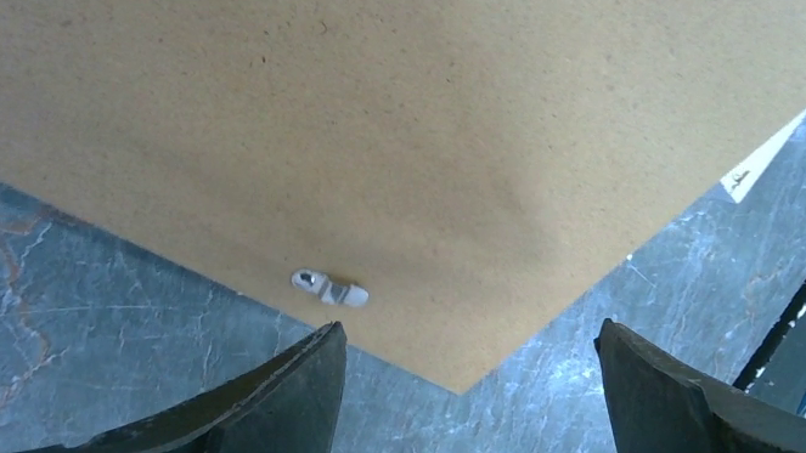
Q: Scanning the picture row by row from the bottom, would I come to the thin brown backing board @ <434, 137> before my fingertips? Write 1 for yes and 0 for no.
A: 0
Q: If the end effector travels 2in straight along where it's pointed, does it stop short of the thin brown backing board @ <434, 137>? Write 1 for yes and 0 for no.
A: 0
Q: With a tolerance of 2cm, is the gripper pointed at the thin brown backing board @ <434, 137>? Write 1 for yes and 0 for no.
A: 0
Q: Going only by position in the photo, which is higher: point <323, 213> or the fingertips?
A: point <323, 213>
